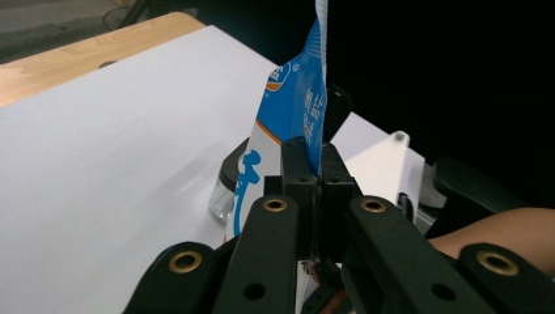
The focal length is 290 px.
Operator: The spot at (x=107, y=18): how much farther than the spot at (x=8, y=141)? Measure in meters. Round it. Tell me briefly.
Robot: Measured from the camera, the spot at (x=107, y=18) sits behind the spot at (x=8, y=141) by 1.36 metres.
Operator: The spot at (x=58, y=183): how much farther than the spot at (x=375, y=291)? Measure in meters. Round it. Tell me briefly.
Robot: Measured from the camera, the spot at (x=58, y=183) sits behind the spot at (x=375, y=291) by 0.21 metres.
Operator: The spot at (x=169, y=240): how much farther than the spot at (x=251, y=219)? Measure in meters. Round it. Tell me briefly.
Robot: Measured from the camera, the spot at (x=169, y=240) sits behind the spot at (x=251, y=219) by 0.22 metres.
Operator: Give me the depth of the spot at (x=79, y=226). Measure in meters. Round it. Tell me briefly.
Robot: From the lens, the spot at (x=79, y=226) is about 0.27 metres away.
